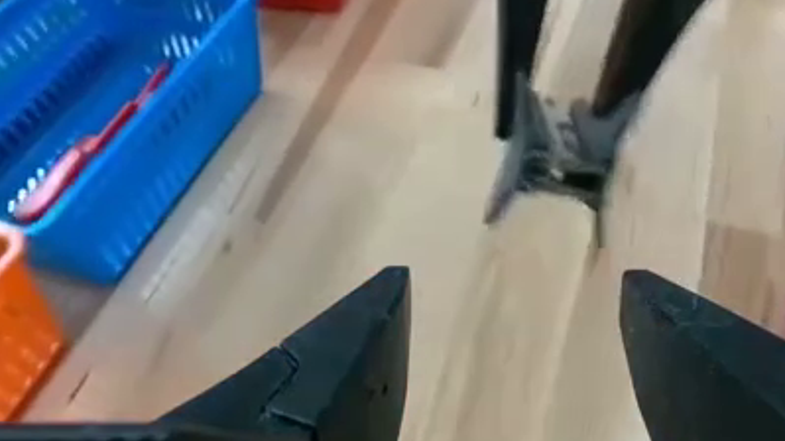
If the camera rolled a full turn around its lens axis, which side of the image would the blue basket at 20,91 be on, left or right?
left
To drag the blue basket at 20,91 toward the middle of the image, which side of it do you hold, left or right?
right
